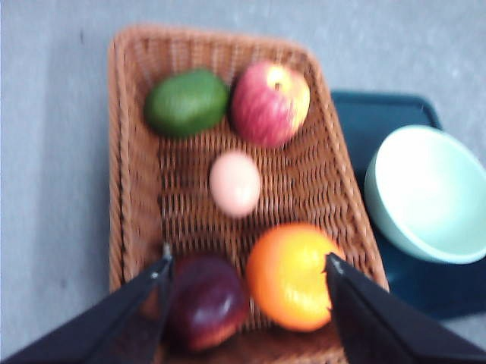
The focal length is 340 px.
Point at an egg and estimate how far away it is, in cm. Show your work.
Pixel: (235, 185)
Opposite edges: (235, 151), (235, 217)
Size in pixels = 217 - 151 = 66 px
Physical size ≈ 5.8 cm
Depth = focal length * physical size / size in pixels = 340 * 5.8 / 66 = 29.9 cm
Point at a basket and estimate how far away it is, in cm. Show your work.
Pixel: (161, 202)
Opposite edges: (109, 157), (347, 155)
Size in pixels = sqrt((347 - 109)^2 + (157 - 155)^2) = 238 px
Physical size ≈ 19.9 cm
Depth = focal length * physical size / size in pixels = 340 * 19.9 / 238 = 28.4 cm
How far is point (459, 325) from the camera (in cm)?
34.5
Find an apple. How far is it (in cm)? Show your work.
Pixel: (270, 101)
Opposite edges: (256, 143), (282, 65)
Size in pixels = sqrt((282 - 256)^2 + (143 - 65)^2) = 82 px
Physical size ≈ 7.6 cm
Depth = focal length * physical size / size in pixels = 340 * 7.6 / 82 = 31.5 cm
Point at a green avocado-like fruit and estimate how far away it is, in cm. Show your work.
Pixel: (186, 104)
Opposite edges: (145, 117), (229, 91)
Size in pixels = sqrt((229 - 145)^2 + (117 - 91)^2) = 88 px
Physical size ≈ 7.7 cm
Depth = focal length * physical size / size in pixels = 340 * 7.7 / 88 = 29.8 cm
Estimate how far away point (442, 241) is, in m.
0.36
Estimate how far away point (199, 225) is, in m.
0.30
